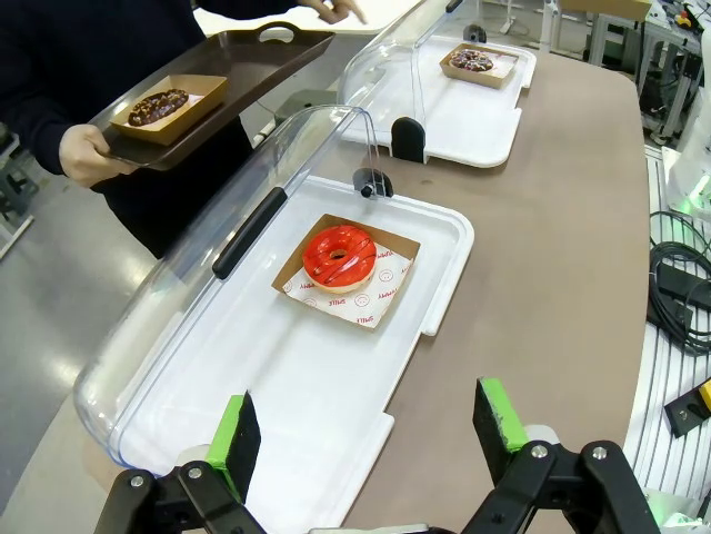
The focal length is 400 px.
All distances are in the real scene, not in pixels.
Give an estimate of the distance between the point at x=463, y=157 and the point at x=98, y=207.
2460 mm.

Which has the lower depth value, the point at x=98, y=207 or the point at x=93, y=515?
The point at x=93, y=515.

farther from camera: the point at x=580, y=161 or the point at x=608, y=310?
The point at x=580, y=161.

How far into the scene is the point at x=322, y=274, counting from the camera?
478 mm.

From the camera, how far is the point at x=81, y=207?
2258 mm.

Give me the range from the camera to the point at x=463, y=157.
578 mm.

